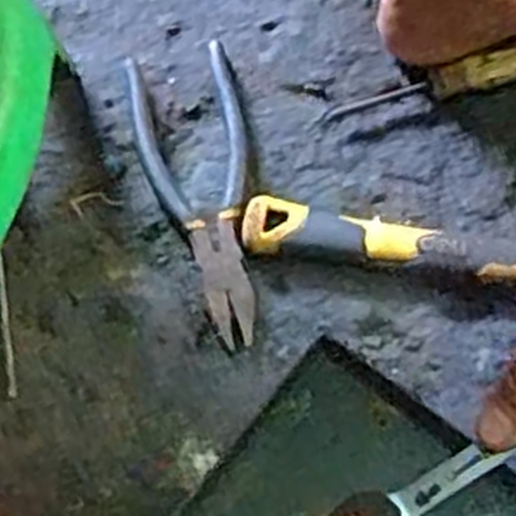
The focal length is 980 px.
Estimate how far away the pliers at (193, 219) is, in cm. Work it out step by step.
Opposite edges: (213, 40), (234, 352)
Real size across the view ~ 18.9 cm
Size in pixels = sqrt((234 - 213)**2 + (352 - 40)**2) = 313 px
Depth = focal length * real size / size in pixels = 980 * 18.9 / 313 = 59.2 cm
